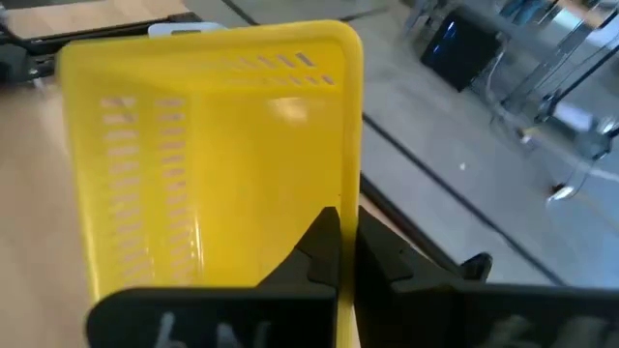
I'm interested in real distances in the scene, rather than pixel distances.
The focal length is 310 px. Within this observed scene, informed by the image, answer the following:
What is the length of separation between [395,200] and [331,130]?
140.4 cm

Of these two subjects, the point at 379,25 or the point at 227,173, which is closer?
the point at 227,173

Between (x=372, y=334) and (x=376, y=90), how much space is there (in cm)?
202.3

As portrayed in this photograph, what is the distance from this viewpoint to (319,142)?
153mm

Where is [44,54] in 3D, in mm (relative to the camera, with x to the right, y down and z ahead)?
(-430, -193, 503)

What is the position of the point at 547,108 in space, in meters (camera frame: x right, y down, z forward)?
(1.712, -0.469, 2.235)

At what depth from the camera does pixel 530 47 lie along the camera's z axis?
2.040 m

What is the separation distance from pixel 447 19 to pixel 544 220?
1.399 m

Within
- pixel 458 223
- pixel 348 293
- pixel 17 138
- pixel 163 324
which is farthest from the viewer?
pixel 458 223

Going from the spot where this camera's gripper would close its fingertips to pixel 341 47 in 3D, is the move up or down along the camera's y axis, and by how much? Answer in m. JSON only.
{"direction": "up", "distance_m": 0.051}

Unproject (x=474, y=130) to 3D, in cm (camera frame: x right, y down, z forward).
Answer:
(104.8, -27.9, 199.1)

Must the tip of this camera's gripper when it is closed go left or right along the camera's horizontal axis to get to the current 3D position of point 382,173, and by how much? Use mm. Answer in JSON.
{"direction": "right", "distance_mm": 352}

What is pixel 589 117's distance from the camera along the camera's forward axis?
217.2cm

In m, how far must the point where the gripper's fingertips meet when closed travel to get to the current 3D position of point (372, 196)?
0.443

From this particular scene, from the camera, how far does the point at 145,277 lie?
0.151 meters

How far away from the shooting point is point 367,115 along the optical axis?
5.917ft

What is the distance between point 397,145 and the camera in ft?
5.612

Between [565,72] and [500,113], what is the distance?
585mm

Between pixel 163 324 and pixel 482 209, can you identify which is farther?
pixel 482 209

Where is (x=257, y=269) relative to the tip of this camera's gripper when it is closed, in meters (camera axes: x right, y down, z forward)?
(-0.039, 0.034, 0.062)

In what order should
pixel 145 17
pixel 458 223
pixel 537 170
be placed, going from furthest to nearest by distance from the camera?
pixel 537 170 > pixel 458 223 > pixel 145 17

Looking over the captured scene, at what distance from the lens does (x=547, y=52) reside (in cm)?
201.2

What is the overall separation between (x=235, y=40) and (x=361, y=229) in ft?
0.217

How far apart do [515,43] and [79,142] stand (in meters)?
2.562

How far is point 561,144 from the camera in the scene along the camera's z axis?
2.139 meters

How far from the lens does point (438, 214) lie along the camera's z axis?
1.503 m

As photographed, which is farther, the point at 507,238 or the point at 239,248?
the point at 507,238
